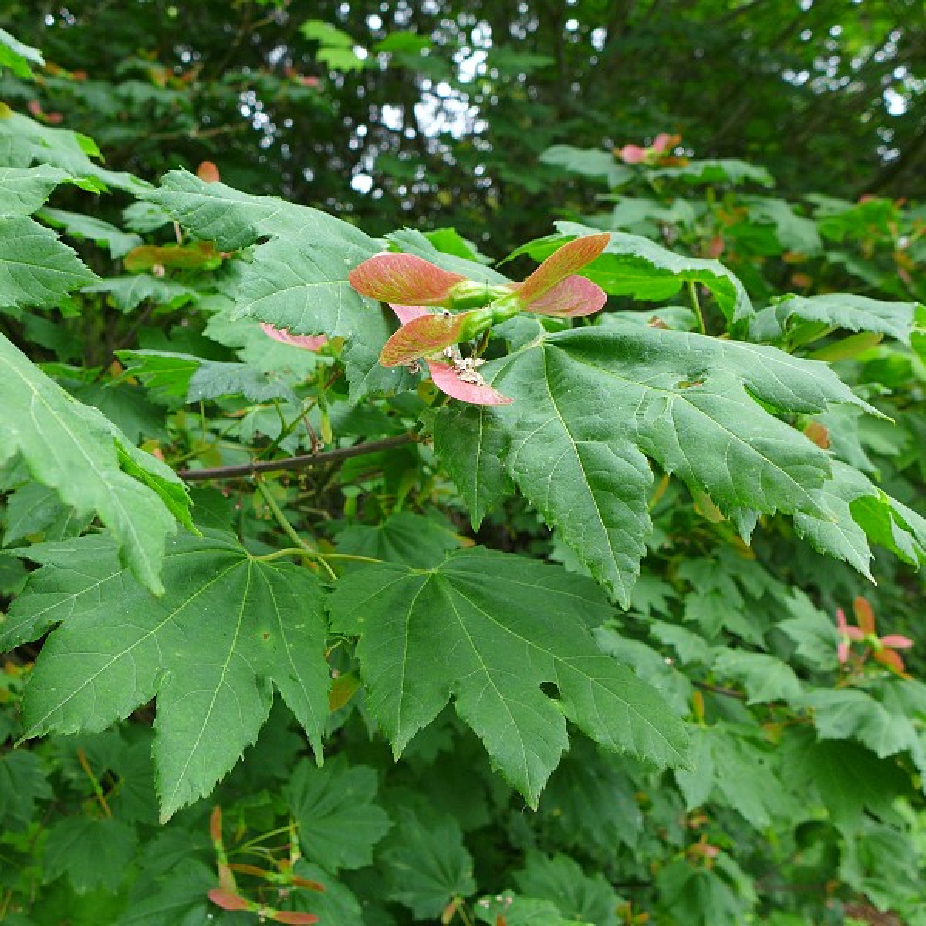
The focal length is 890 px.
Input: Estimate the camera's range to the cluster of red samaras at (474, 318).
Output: ~175 millimetres.
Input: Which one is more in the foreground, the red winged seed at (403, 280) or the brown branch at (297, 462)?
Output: The red winged seed.
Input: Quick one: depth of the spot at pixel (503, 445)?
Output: ~173 millimetres.
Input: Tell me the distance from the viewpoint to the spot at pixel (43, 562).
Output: ~186 millimetres.
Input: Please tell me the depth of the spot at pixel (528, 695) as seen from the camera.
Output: ~180 millimetres.
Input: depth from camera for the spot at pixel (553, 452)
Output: ~170 millimetres.
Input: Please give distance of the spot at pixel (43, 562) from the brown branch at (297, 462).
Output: ~68 millimetres.
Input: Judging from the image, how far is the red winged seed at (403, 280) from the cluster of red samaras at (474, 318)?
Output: ~16 millimetres.
